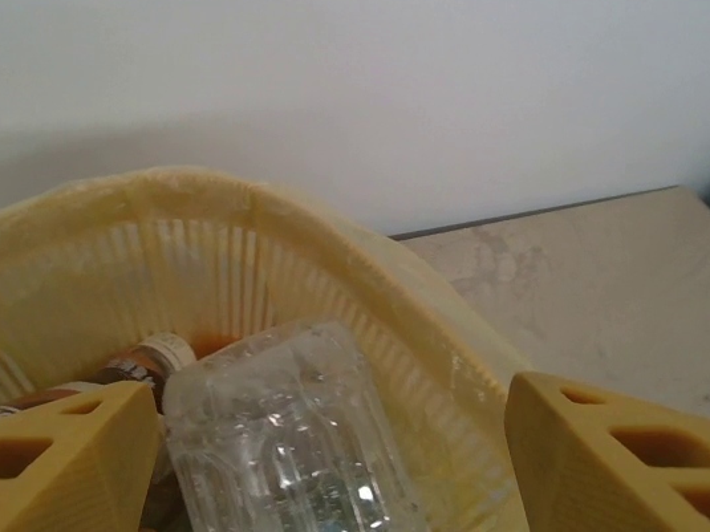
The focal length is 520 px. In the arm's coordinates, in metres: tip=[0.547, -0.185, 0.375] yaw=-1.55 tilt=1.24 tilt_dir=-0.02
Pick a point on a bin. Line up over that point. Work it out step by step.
Bin: at (222, 254)
Where the gripper would land: below the image
Gap right in the image ≈ -0.035 m
Gap up in the image ≈ 0.097 m
Image right, in the arm's axes = (cos(yaw), sin(yaw)) = (cos(-1.55), sin(-1.55)) = (0.021, -1.000)
Image up, in the arm's axes = (-sin(yaw), cos(yaw)) = (1.000, 0.021)
Move = gap right · image right + gap up · image up = -0.035 · (0.021, -1.000) + 0.097 · (1.000, 0.021) = (0.096, 0.037) m
Goal = tip + move = (0.547, -0.185) + (0.096, 0.037) = (0.643, -0.148) m
Distance to move = √(0.096² + 0.037²) = 0.103 m
Already lined up (within 0.02 m)? 0.103 ≥ 0.02, so no
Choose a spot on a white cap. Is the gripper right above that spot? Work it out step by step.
White cap: at (178, 352)
Where the gripper would land: below the image
Gap right in the image ≈ -0.054 m
Gap up in the image ≈ 0.081 m
Image right, in the arm's axes = (cos(yaw), sin(yaw)) = (cos(-1.55), sin(-1.55)) = (0.021, -1.000)
Image up, in the arm's axes = (-sin(yaw), cos(yaw)) = (1.000, 0.021)
Move = gap right · image right + gap up · image up = -0.054 · (0.021, -1.000) + 0.081 · (1.000, 0.021) = (0.080, 0.056) m
Goal = tip + move = (0.547, -0.185) + (0.080, 0.056) = (0.627, -0.129) m
Distance to move = √(0.080² + 0.056²) = 0.098 m
Lined up (within 0.02 m)? 0.098 ≥ 0.02, so no
